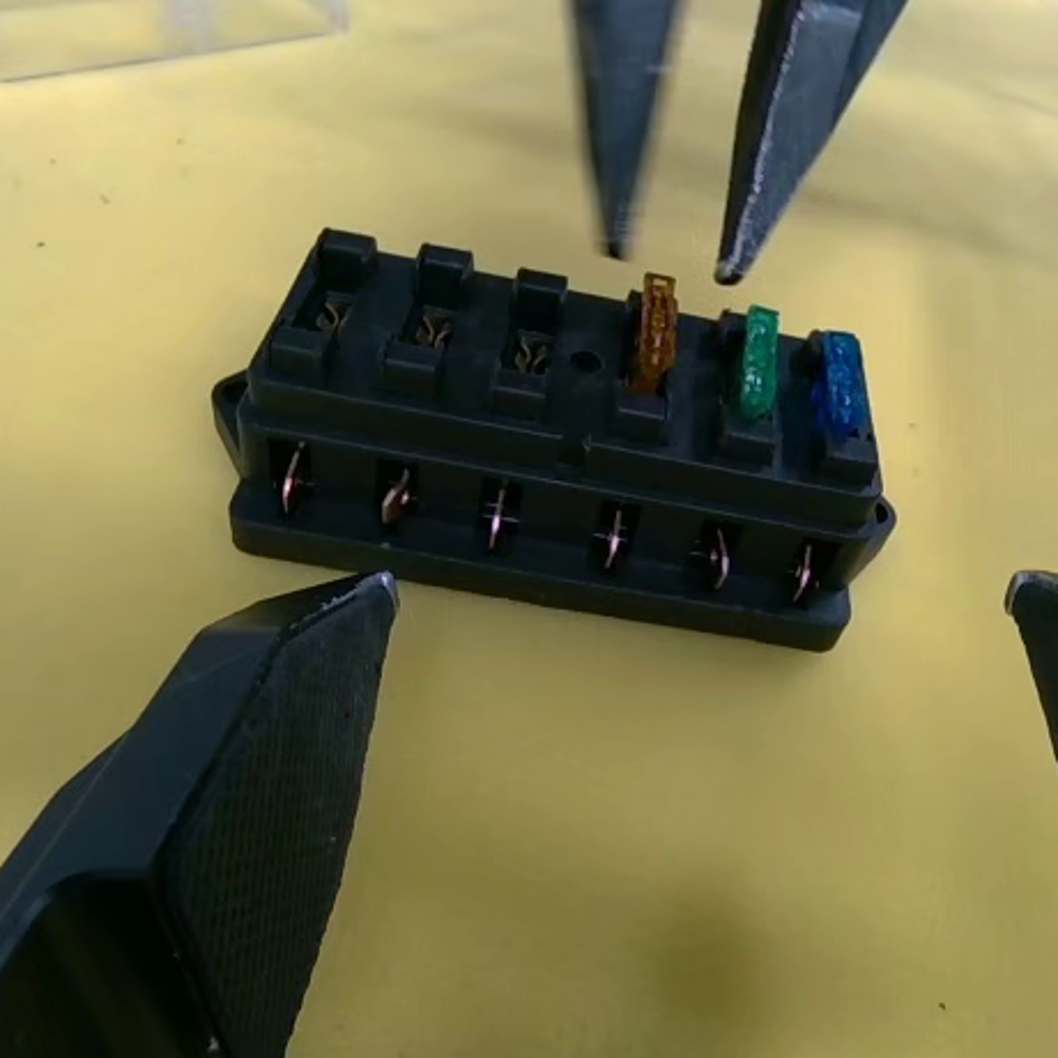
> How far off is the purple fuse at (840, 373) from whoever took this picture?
Close to 14.0cm.
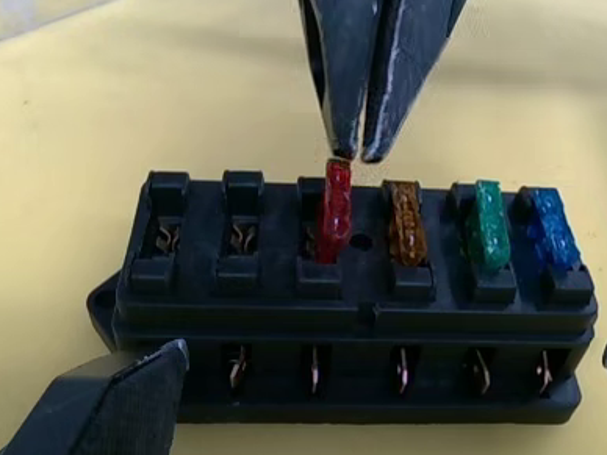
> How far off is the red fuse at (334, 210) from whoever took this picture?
Close to 11.7cm.
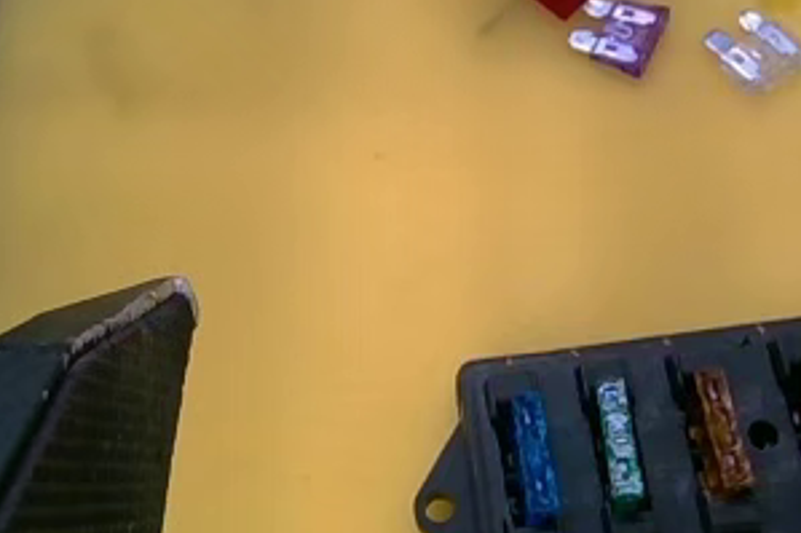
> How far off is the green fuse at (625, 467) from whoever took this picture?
Close to 16.0cm.
